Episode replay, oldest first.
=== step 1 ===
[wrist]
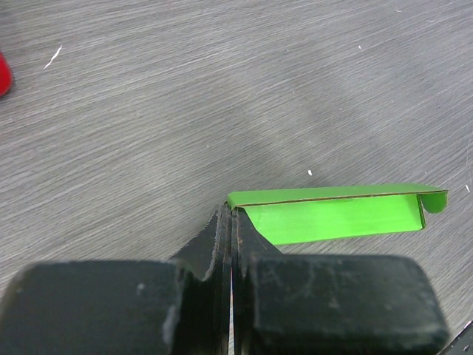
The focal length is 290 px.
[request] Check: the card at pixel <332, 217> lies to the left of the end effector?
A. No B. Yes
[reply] A
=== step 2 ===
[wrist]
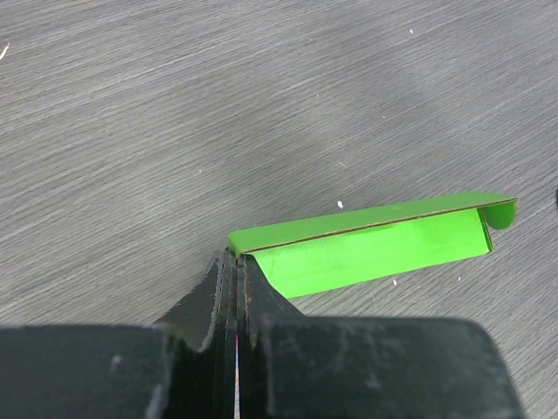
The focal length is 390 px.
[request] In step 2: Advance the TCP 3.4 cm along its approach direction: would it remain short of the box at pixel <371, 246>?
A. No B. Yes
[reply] A
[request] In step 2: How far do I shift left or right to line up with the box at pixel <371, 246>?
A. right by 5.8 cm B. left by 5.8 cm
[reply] A
